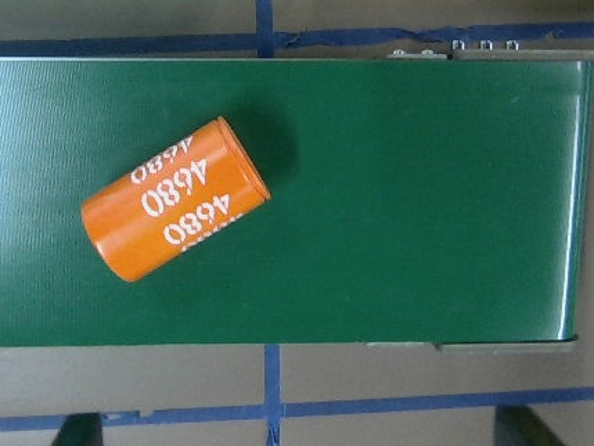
[INFO] pixel (194, 183) camera distance (cm): 28.3
[INFO] distance from camera to pixel (176, 17) (cm): 37.4
[INFO] farther from lens, pixel (153, 416) or pixel (241, 227): pixel (153, 416)
[INFO] pixel (441, 392) to pixel (137, 143) depth separation (cm): 12.6
[INFO] camera range to pixel (446, 14) (cm): 39.3
